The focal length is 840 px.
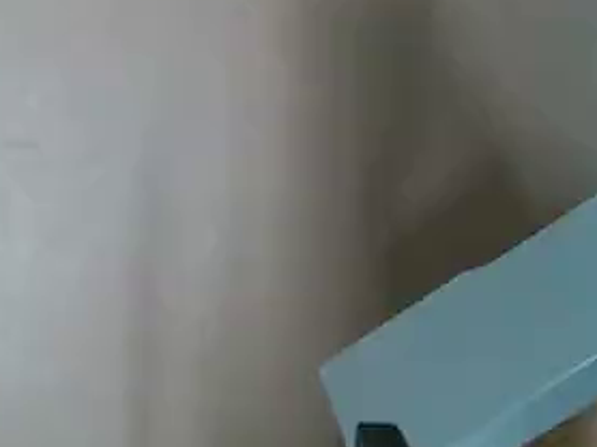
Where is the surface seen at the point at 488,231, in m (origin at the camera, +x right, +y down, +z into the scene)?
(0.140, 0.005, 0.661)

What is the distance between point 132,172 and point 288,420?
0.234 m

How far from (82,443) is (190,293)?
153 millimetres

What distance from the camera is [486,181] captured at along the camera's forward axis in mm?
651

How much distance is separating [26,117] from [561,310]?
1.253ft

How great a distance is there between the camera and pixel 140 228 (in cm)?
62.1

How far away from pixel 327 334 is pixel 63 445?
0.228 meters

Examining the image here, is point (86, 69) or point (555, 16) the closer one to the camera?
point (86, 69)

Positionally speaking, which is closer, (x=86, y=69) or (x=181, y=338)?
(x=86, y=69)

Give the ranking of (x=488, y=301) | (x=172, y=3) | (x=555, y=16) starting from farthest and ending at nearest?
(x=555, y=16) → (x=172, y=3) → (x=488, y=301)

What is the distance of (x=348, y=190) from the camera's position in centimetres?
63.7

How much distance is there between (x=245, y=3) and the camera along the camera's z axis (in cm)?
59.1

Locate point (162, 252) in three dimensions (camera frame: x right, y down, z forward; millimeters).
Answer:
(-104, 22, 629)

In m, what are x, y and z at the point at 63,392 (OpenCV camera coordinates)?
(-0.185, 0.134, 0.646)

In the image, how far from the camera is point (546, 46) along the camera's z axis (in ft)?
2.071

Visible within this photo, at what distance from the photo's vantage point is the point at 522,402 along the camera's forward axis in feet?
1.218

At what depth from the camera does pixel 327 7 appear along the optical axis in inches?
23.63

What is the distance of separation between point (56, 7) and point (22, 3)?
0.025 metres

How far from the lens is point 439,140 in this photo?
0.638 metres

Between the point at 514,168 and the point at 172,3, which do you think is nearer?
the point at 172,3

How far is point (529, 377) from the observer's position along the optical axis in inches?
15.05

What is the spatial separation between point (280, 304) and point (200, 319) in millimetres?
62

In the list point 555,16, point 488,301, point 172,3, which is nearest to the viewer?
point 488,301
